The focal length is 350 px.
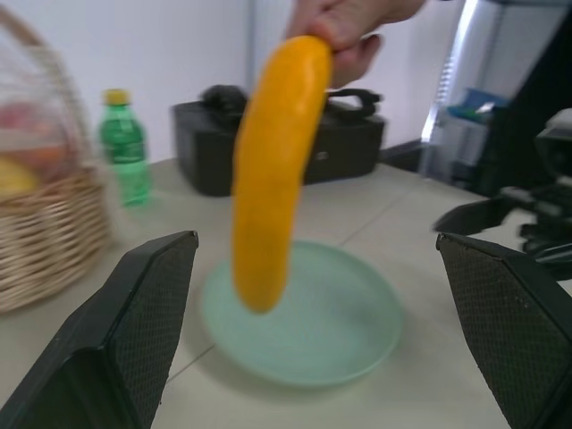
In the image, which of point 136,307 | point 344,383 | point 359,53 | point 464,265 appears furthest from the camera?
point 344,383

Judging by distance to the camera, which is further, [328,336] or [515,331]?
[328,336]

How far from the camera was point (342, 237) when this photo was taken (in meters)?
0.492

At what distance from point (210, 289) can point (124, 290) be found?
0.975 ft

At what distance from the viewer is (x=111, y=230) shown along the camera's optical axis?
40.3 centimetres

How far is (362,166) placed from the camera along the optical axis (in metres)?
0.711

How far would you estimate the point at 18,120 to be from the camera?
301mm

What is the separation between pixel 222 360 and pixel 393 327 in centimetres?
16.0

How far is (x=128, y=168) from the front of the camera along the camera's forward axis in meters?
0.488

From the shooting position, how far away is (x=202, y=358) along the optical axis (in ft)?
0.970

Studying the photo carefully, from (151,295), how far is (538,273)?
0.077m

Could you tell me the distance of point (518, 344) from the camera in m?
0.068

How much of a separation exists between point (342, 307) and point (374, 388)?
0.295ft

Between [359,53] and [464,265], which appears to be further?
[359,53]

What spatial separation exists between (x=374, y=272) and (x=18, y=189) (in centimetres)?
35.5

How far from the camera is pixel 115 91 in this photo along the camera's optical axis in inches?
18.35

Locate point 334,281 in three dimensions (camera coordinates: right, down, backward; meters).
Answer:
(0.053, 0.073, -0.393)

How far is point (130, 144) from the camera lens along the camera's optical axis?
0.481m

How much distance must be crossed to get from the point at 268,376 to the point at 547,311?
0.809ft

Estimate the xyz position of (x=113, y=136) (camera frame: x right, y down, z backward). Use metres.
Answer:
(-0.231, -0.106, -0.469)

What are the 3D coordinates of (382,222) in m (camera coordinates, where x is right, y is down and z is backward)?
(0.146, 0.010, -0.541)

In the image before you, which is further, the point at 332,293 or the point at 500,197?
the point at 332,293

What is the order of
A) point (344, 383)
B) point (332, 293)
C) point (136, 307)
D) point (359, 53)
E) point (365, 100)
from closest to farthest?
point (136, 307), point (359, 53), point (344, 383), point (332, 293), point (365, 100)
